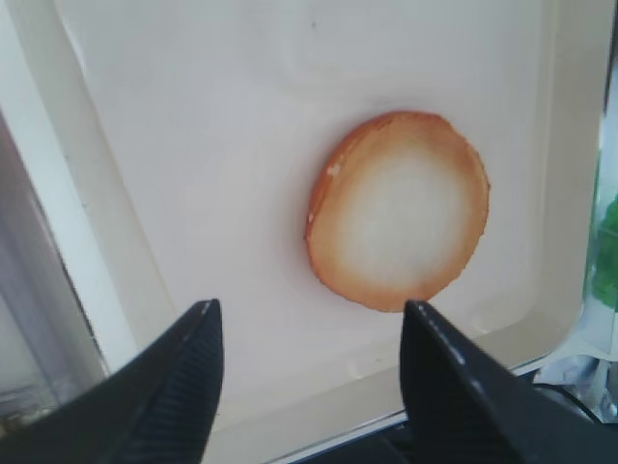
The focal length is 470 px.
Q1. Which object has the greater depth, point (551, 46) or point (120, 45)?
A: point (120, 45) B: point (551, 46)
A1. B

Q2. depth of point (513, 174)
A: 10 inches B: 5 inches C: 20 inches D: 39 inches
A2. A

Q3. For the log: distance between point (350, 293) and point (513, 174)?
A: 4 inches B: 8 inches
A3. A

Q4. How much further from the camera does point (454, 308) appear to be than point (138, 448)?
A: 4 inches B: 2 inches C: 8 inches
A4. C

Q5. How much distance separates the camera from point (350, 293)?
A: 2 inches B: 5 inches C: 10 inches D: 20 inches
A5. C

